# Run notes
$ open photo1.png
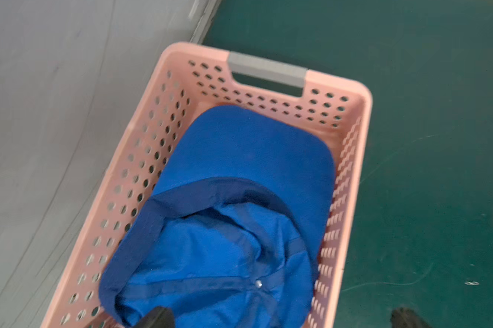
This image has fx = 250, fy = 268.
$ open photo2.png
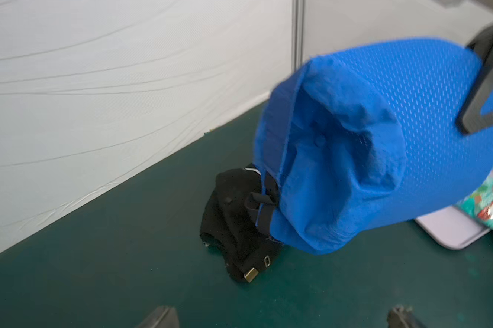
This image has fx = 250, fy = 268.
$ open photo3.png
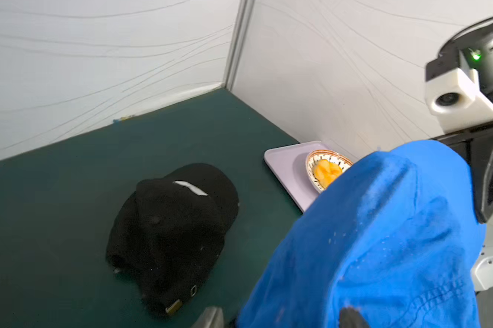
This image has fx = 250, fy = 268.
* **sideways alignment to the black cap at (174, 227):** Left by 158mm.
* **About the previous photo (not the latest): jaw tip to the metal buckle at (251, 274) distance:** 324mm.
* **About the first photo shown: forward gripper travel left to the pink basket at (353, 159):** 143mm.
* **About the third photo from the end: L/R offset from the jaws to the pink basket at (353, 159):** Right by 64mm.
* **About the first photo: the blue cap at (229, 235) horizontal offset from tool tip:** Left by 52mm.
